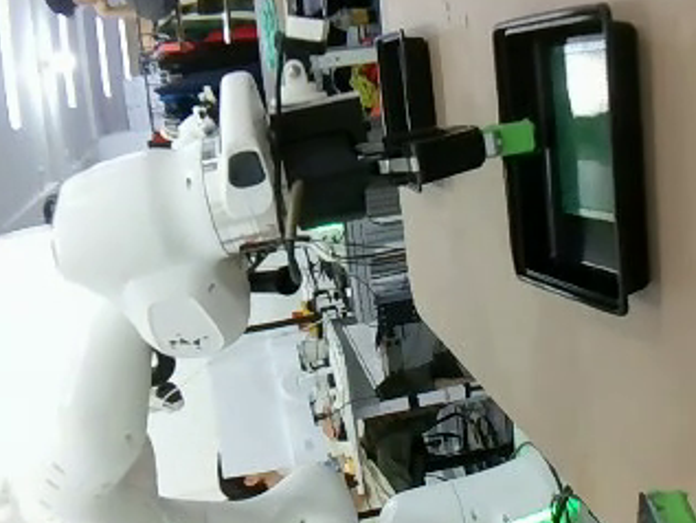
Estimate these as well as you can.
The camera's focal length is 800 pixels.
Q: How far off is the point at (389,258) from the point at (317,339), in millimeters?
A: approx 432 mm
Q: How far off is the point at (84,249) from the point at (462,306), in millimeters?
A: approx 487 mm
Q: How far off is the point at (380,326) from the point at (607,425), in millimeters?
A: approx 2444 mm
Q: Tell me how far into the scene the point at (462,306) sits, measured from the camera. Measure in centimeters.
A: Approximately 90.7 cm.
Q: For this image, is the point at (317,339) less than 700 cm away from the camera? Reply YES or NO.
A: YES
